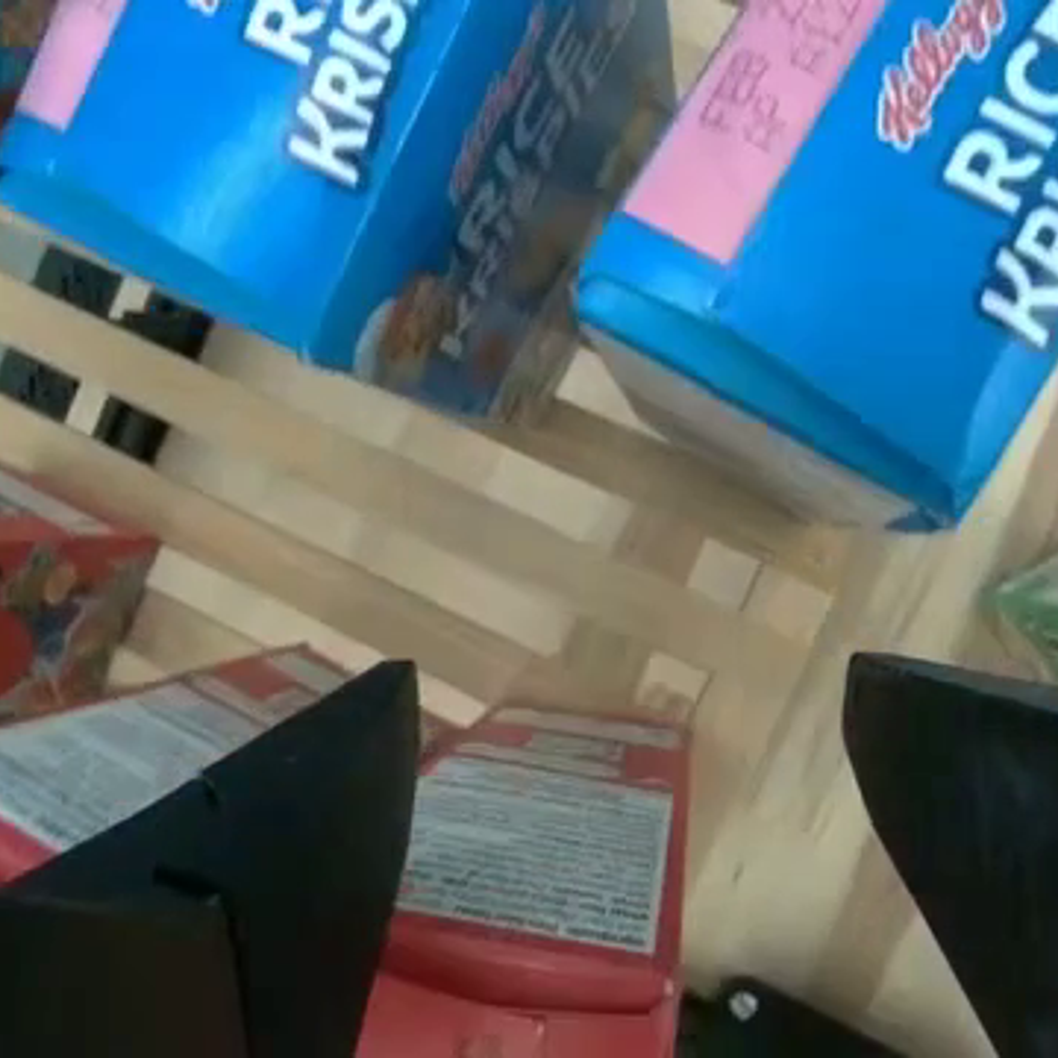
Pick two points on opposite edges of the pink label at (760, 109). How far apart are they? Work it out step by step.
True size ~ 1.1 cm
Opposite edges: (702, 74), (803, 135)
Size in pixels = sqrt((803 - 702)**2 + (135 - 74)**2) = 118 px
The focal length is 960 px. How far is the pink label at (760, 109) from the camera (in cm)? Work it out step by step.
Distance from the camera = focal length * true size / size in pixels = 960 * 1.1 / 118 = 8.9 cm
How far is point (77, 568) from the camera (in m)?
0.20
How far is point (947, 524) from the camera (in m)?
0.09
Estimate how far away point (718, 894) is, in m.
0.41
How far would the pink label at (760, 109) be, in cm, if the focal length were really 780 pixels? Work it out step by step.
Distance from the camera = focal length * true size / size in pixels = 780 * 1.1 / 118 = 7.3 cm
